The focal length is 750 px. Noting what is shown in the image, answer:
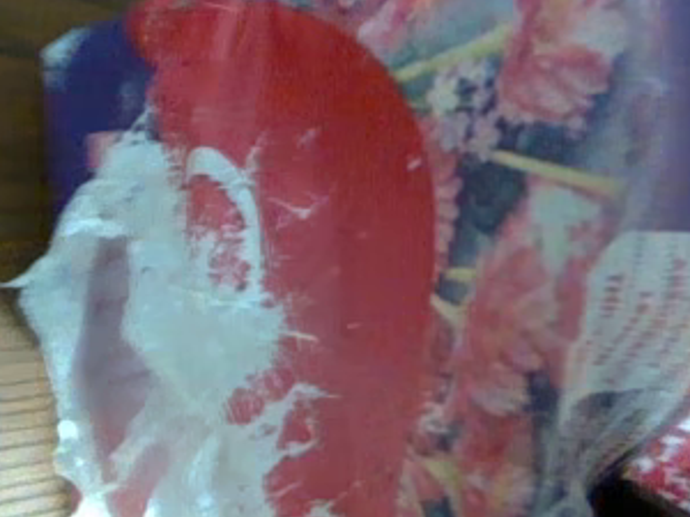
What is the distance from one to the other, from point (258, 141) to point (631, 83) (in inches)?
1.85

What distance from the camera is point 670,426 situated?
0.09 m

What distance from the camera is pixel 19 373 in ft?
0.47

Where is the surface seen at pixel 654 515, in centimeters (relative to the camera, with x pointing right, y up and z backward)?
(3.3, -2.9, -8.8)

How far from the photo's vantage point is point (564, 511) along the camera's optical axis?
86 millimetres

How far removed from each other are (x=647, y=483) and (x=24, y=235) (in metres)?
0.12

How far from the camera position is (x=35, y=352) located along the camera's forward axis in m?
0.15

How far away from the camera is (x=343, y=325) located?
0.10 m

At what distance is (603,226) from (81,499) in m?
0.12

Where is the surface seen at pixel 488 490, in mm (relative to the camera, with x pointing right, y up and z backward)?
(16, -26, -87)

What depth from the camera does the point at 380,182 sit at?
0.10m

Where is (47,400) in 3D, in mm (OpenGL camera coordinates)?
(-63, -30, -148)

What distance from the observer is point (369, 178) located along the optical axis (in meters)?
0.10

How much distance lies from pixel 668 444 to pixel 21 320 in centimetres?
11.4

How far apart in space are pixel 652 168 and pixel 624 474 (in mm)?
35

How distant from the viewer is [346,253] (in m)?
0.10

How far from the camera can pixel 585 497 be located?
8.8 cm
